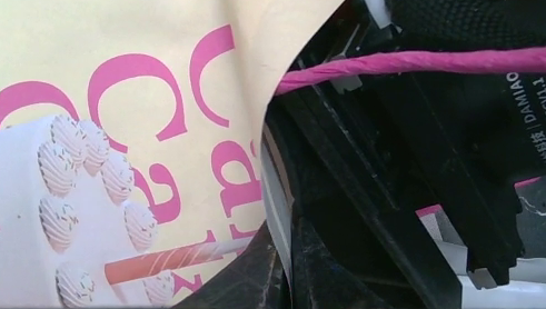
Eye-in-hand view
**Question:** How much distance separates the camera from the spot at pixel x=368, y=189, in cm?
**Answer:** 12.6 cm

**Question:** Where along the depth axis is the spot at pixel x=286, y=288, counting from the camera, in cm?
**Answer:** 9.3 cm

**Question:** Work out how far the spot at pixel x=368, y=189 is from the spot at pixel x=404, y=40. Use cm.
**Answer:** 3.9 cm

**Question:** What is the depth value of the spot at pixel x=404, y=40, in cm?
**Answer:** 12.0 cm

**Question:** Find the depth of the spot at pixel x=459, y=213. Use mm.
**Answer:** 129 mm

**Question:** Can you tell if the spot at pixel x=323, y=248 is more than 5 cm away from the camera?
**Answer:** Yes

